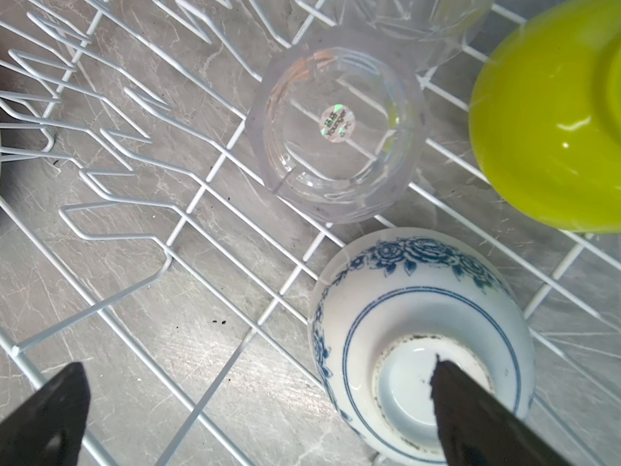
Vertical misalignment, gripper frame, to the lime-green bowl seen at [620, 94]: how much and which way (millimetres)?
up 56 millimeters
Which direction and how far sideways to align the fingertips with the lime-green bowl seen at [620, 94] (millimetres)?
right 138 millimeters
Is the patterned bowl seen at [417, 303] left or right of the robot hand?
right
gripper pushed 70 millimeters where it points... still short of the patterned bowl seen at [417, 303]? (yes/no)
no
How much does the wrist need to advance for the fingertips to be even with the lime-green bowl seen at [620, 94] (millimetres)?
about 67 millimeters
